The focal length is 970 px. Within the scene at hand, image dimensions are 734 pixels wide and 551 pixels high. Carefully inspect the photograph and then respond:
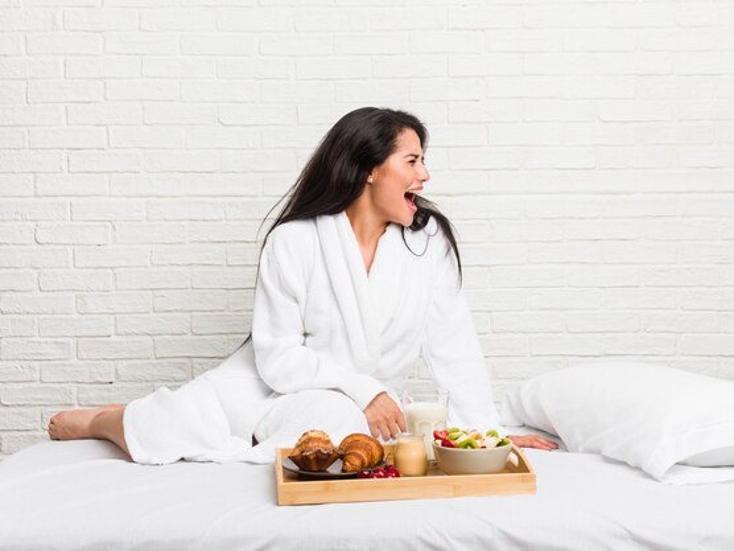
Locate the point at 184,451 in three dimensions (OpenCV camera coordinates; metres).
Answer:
(-0.43, 0.41, 2.29)

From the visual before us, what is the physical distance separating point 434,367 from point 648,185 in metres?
1.04

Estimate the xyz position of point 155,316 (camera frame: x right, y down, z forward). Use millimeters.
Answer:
(-713, 138, 3279)

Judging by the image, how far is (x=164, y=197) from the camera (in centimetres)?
325

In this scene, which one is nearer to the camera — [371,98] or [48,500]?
[48,500]

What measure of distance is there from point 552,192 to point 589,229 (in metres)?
0.18

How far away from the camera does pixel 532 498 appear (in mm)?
1861

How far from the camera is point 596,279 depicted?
3.28 m

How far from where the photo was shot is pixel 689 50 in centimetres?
323

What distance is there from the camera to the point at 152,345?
129 inches

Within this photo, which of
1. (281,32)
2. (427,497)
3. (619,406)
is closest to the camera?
(427,497)

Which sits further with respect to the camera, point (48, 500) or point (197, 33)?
point (197, 33)

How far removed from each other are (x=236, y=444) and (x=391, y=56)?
57.6 inches

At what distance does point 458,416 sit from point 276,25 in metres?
1.42

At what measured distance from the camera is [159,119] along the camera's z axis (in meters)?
3.23

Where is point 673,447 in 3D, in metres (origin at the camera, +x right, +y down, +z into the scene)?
(0.64, 0.36, 2.03)

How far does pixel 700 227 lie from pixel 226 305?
1618 mm

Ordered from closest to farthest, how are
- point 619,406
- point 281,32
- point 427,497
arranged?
point 427,497 < point 619,406 < point 281,32

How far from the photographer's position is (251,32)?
3.21m

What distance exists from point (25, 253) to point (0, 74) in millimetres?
594

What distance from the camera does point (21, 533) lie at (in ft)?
5.81

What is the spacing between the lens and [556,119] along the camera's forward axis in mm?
3237

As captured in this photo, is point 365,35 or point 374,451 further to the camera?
point 365,35
